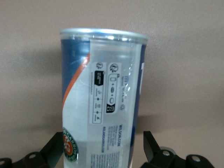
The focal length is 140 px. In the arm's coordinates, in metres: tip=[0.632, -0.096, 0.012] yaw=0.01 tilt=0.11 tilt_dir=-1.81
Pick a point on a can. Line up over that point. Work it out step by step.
Can: pixel (101, 87)
Where the gripper would land: (104, 128)
Gap right in the image ≈ 0.005 m, ignoring height (the point only appears left of the landing spot because of the viewpoint)
Gap up in the image ≈ 0.072 m
Image right, in the arm's axes = (cos(yaw), sin(yaw)) = (cos(0.01), sin(0.01)) = (1.000, 0.010)
Image up, in the arm's axes = (-sin(yaw), cos(yaw)) = (-0.010, 1.000)
Move = gap right × image right + gap up × image up = 0.005 × (1.000, 0.010) + 0.072 × (-0.010, 1.000) = (0.004, 0.072) m
New position = tip + move = (0.632, -0.096) + (0.004, 0.072) = (0.636, -0.024) m
Length of the move = √(0.004² + 0.072²) = 0.072 m
Lined up before the move (within 0.02 m)? 0.072 ≥ 0.02, so no
